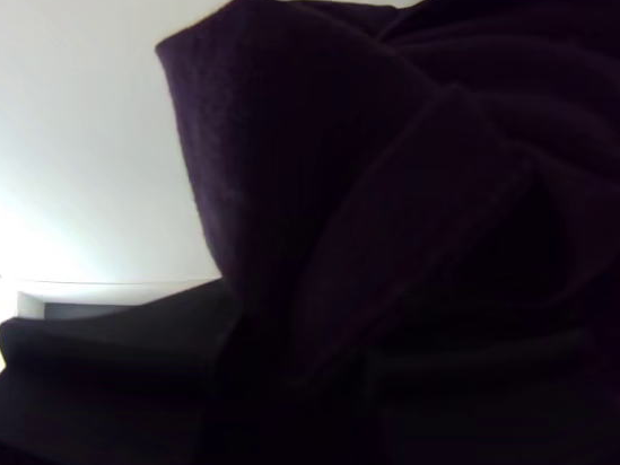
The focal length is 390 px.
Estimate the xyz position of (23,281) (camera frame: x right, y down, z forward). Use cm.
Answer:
(-125.5, 27.4, 137.1)

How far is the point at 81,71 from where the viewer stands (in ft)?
1.232

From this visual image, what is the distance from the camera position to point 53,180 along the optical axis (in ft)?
1.991

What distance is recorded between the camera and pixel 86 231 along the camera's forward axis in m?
0.866

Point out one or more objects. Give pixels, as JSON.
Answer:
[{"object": "dark t-shirt", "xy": [431, 126]}]

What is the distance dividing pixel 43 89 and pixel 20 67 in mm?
50

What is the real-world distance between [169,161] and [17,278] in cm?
130.5

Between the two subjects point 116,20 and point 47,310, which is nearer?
point 116,20

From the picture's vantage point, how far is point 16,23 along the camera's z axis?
27.9 centimetres

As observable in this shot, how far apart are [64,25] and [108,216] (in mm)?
556

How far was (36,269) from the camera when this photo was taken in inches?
46.97

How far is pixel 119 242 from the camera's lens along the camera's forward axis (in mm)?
960

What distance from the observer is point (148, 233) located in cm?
91.6

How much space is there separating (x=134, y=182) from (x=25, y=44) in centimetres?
36.6

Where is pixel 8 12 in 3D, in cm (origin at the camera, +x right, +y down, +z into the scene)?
(-31.7, -21.3, 26.2)

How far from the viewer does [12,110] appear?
0.406 metres

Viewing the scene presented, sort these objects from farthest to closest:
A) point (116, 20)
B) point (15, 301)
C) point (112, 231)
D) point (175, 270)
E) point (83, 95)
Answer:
point (15, 301)
point (175, 270)
point (112, 231)
point (83, 95)
point (116, 20)

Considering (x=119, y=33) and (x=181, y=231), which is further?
(x=181, y=231)
